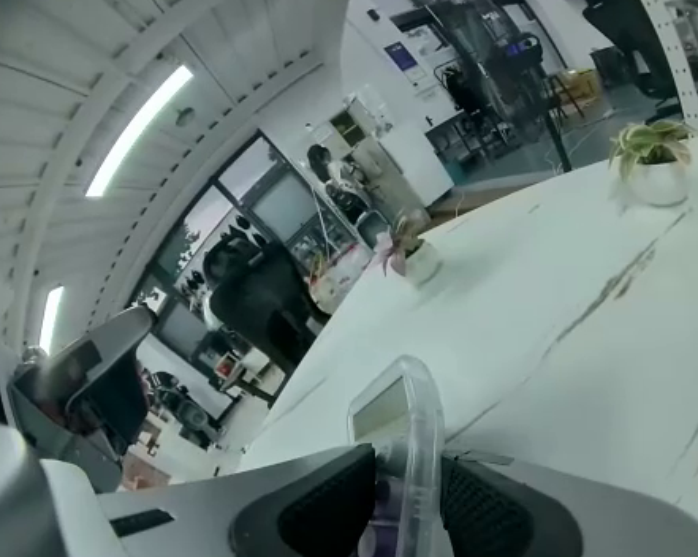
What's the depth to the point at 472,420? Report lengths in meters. Somewhere near 0.114 meters.
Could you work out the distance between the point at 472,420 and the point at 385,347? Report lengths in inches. It comes to 5.9 inches.
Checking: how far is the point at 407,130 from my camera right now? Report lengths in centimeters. The depth is 271.3 centimeters.
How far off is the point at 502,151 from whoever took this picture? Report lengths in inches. 104.7 inches.
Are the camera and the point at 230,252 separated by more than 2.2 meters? No.
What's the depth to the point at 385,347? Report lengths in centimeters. 25.9 centimeters or so.
